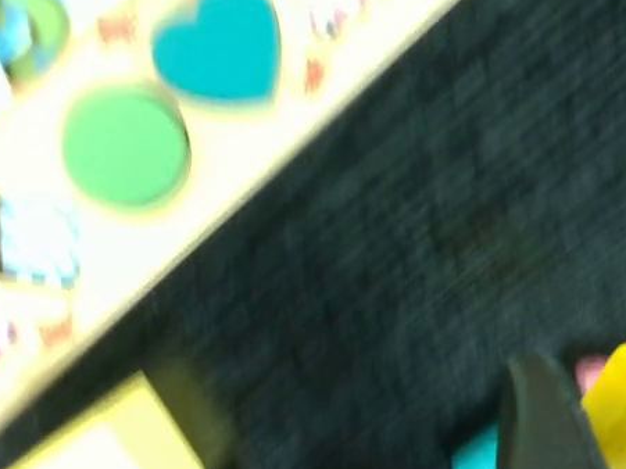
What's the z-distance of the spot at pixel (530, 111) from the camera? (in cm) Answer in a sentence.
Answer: The spot at pixel (530, 111) sits about 24.2 cm away.
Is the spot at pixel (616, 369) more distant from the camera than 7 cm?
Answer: Yep.
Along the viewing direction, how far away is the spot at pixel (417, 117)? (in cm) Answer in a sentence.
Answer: The camera is 24.6 cm from the spot at pixel (417, 117).
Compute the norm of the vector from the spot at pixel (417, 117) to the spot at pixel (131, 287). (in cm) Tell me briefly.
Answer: approx 10.0 cm
